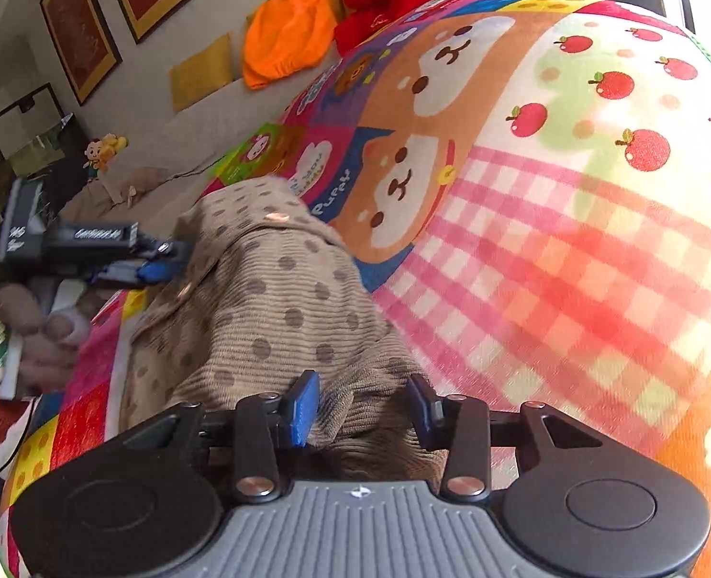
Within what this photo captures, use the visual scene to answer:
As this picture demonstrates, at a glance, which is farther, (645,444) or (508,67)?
(508,67)

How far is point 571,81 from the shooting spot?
18.1cm

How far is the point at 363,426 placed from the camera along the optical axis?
5.04 inches

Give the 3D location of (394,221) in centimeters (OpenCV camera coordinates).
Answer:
(3.0, -5.2, 27.4)

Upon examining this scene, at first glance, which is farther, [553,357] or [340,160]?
[340,160]

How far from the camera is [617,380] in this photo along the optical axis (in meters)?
0.112

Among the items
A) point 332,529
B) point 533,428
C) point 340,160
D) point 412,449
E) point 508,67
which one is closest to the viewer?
point 332,529

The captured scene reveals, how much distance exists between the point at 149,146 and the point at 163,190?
423mm

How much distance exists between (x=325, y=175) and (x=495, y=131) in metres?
0.248

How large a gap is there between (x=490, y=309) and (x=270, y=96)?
1.167 meters

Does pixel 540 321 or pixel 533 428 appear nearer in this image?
pixel 533 428

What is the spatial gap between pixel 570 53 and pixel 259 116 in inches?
45.36

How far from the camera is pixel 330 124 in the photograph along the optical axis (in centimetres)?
46.0

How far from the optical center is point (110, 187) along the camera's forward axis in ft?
5.984

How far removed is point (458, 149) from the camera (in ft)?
0.796

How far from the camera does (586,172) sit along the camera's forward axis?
0.512 ft

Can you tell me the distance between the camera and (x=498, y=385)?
152 millimetres

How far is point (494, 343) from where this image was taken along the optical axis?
6.50 inches

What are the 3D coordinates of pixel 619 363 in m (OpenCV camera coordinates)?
(0.108, 0.030, 0.114)

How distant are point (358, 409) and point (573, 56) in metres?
0.276

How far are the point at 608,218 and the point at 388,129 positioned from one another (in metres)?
0.243

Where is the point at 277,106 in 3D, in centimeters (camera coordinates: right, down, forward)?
(-26.5, -61.5, 107.4)

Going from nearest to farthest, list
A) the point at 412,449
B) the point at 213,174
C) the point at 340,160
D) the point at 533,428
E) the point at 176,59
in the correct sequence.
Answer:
the point at 533,428 < the point at 412,449 < the point at 340,160 < the point at 213,174 < the point at 176,59
